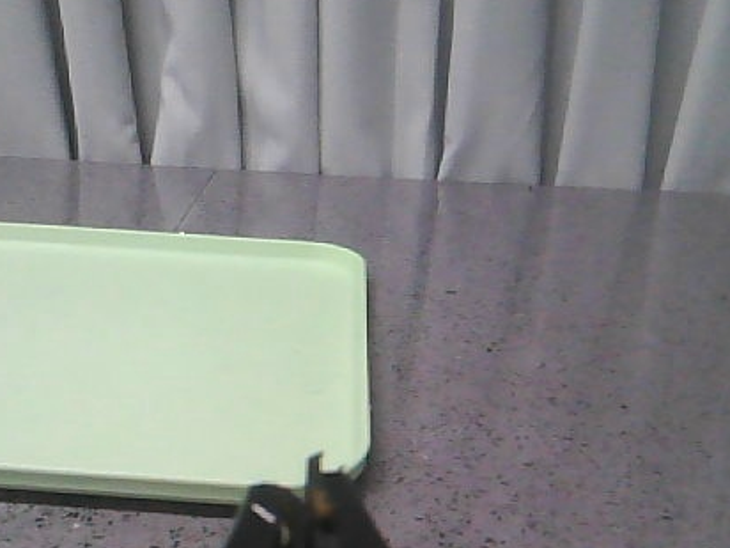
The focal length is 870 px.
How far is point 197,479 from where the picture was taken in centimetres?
27.7

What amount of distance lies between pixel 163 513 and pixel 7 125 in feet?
1.850

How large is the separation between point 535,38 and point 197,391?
1.580 ft

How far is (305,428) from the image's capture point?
336 millimetres

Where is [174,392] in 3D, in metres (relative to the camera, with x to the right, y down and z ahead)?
(-0.079, 0.049, 0.354)

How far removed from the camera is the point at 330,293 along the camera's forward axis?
1.556ft

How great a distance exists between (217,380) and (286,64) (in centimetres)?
42.8

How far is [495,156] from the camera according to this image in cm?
76.0

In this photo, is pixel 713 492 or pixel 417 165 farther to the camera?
pixel 417 165

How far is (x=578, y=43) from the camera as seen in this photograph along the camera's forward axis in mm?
727

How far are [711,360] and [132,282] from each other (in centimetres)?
29.4

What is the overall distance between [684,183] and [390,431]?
1.695 feet

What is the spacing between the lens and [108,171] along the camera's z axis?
72.3 cm

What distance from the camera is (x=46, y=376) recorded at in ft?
1.167

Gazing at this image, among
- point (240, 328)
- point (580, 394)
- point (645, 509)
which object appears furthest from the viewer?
point (240, 328)

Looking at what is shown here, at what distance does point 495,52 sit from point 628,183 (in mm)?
163

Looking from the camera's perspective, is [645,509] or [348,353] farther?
[348,353]

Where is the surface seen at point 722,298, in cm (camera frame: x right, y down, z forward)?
(20.0, 1.5, 51.6)

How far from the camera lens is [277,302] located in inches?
17.99

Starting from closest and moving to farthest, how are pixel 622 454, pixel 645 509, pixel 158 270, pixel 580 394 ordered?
pixel 645 509
pixel 622 454
pixel 580 394
pixel 158 270

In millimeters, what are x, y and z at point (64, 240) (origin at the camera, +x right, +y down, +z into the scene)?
(-180, -20, 511)

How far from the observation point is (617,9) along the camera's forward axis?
2.335 ft

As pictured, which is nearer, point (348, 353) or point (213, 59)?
point (348, 353)
